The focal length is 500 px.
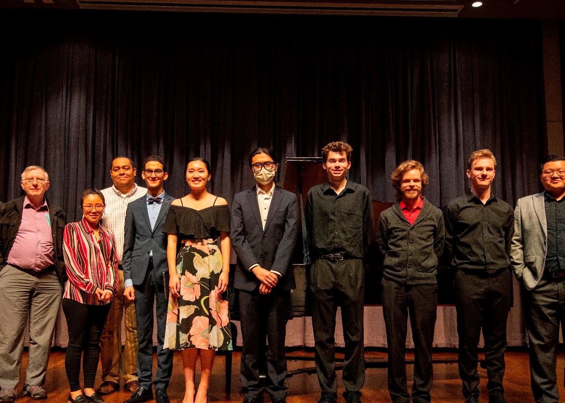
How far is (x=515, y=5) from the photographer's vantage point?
5.99 metres

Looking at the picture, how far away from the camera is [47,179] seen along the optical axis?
3.59m

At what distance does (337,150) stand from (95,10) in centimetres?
459

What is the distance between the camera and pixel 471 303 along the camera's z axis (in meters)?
3.15

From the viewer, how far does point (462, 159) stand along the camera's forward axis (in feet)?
21.1

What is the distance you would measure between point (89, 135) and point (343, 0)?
3443 mm

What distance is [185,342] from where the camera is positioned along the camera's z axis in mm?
3072

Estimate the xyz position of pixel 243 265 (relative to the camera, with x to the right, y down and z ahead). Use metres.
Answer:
(-0.25, 0.41, 3.13)

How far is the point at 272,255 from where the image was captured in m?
3.16

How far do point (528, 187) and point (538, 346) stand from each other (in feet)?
12.6

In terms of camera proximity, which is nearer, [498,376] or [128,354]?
[498,376]

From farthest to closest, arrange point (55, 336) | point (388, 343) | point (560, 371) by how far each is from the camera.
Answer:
point (55, 336)
point (560, 371)
point (388, 343)

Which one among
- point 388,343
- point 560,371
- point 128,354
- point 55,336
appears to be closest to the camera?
point 388,343

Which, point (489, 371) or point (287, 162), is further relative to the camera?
point (287, 162)

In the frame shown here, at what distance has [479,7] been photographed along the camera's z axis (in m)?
6.00

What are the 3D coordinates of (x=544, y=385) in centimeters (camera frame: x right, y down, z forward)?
(161, 114, 312)

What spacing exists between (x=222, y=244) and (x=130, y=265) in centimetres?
69

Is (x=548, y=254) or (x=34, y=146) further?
(x=34, y=146)

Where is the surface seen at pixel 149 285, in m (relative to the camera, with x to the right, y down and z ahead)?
(-0.91, 0.57, 3.35)

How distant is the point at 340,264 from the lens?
123 inches

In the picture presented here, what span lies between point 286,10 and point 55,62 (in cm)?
298

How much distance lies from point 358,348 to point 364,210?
873mm

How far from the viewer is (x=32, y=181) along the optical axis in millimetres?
3472
